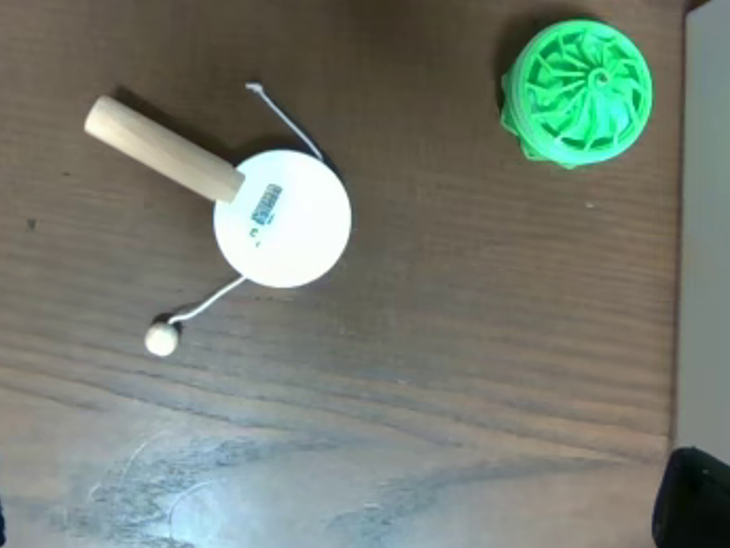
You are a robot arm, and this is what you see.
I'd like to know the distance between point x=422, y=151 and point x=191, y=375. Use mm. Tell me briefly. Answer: Best guess: 122 millimetres.
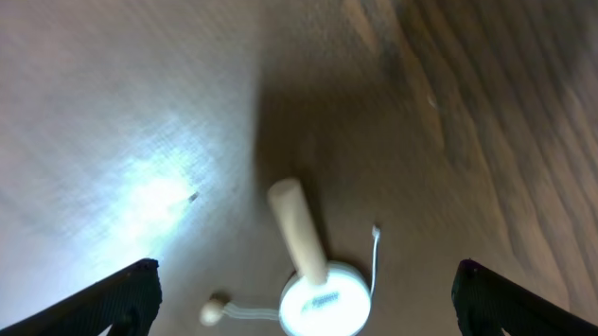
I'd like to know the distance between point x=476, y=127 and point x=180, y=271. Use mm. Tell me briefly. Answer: Best guess: 177 millimetres.
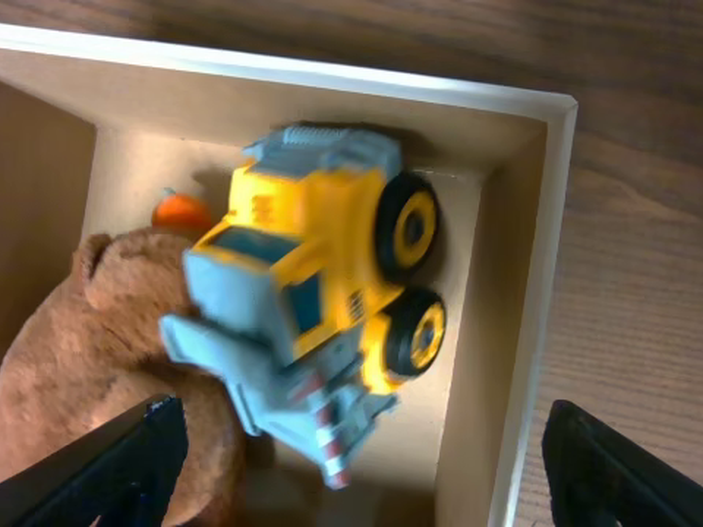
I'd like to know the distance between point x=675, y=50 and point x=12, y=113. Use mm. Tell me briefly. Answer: Best guess: 264 millimetres.
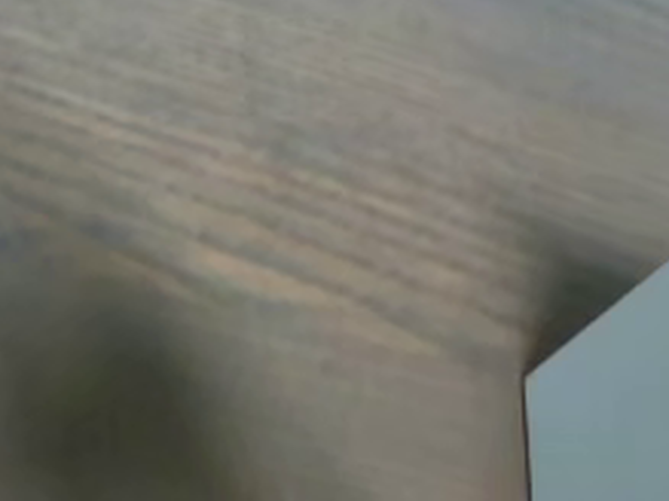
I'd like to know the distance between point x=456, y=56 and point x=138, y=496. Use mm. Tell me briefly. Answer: Best guess: 239 millimetres.
